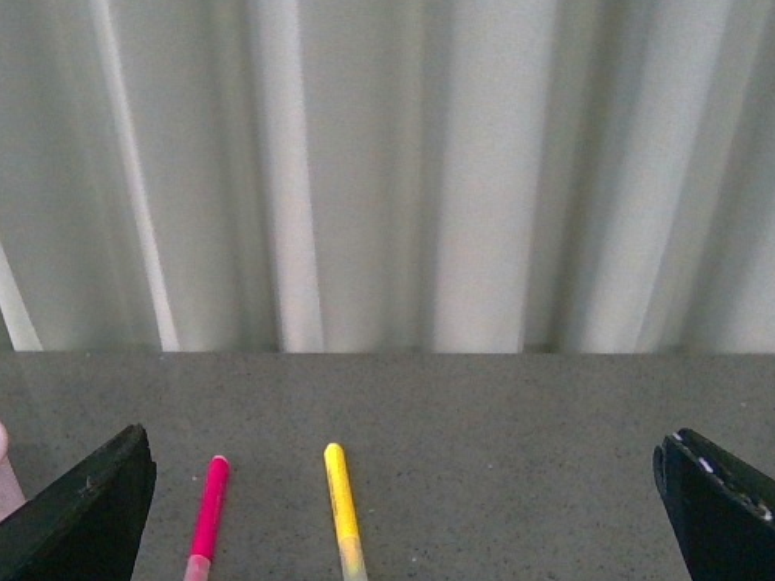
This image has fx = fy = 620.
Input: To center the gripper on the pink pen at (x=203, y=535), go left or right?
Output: left
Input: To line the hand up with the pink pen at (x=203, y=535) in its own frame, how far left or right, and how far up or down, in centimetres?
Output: left: 10.8 centimetres / down: 28.3 centimetres
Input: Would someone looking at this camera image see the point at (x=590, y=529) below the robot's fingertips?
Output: yes
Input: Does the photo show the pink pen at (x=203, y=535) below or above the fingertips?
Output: below
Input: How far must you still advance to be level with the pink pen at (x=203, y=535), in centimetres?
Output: 21.6 centimetres
